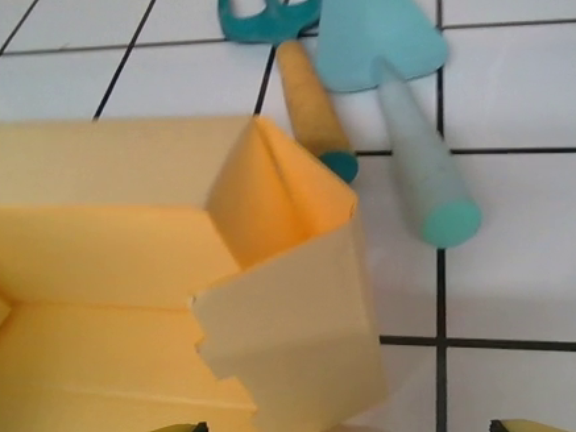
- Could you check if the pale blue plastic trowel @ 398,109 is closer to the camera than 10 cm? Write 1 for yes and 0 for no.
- 0
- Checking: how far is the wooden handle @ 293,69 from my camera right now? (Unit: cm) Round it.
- 28 cm
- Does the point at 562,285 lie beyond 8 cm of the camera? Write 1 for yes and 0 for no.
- 1
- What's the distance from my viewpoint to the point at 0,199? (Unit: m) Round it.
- 0.17 m
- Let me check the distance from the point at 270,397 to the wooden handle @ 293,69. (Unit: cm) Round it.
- 18 cm
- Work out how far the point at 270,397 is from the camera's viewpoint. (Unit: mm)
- 158 mm
